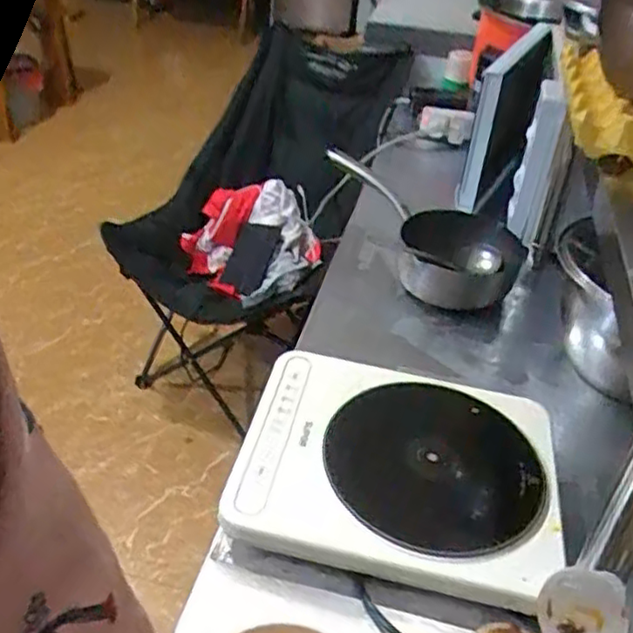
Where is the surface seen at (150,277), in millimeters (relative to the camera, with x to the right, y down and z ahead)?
(-390, -91, 1594)

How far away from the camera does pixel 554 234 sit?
101.4 centimetres

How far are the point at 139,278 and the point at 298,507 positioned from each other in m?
1.10

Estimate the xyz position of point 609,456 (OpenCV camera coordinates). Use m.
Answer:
(0.305, 0.146, 0.709)

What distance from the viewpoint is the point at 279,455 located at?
2.183ft

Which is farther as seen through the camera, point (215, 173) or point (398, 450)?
point (215, 173)

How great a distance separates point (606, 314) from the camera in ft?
2.57

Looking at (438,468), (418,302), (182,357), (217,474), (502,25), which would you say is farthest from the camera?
(182,357)

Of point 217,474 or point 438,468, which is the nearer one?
point 438,468

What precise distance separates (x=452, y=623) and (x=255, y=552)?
0.18 metres

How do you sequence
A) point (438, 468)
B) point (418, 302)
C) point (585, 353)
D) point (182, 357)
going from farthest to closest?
point (182, 357) → point (418, 302) → point (585, 353) → point (438, 468)

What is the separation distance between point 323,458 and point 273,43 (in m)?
1.50

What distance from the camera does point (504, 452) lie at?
67.4cm

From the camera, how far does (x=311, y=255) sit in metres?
1.64

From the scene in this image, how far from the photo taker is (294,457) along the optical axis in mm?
665

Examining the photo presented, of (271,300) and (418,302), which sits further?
(271,300)

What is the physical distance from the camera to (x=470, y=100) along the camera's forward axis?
58.28 inches

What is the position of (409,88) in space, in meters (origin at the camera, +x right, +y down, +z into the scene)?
(0.214, -0.526, 1.573)

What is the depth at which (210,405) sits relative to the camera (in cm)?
168.1

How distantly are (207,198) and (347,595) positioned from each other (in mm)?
1354

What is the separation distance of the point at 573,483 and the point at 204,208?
128.1 cm

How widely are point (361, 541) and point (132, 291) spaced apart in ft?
5.60

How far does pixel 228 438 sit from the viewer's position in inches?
63.31
